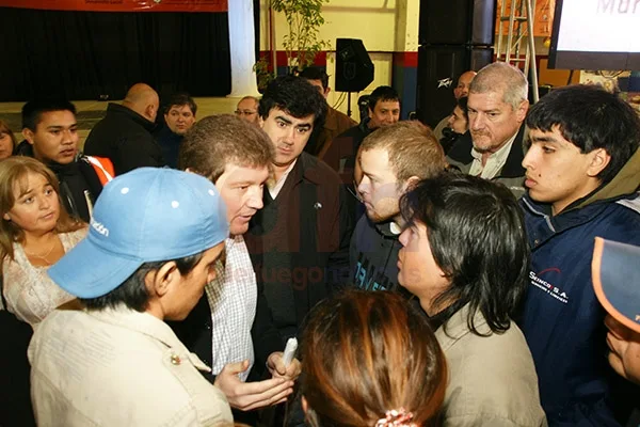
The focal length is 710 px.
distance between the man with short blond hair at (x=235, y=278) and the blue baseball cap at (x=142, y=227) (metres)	0.45
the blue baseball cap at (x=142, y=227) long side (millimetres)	286
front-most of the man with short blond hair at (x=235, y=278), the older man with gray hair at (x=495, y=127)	man with short blond hair
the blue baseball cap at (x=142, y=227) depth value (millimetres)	1077
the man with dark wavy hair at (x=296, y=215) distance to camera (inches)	70
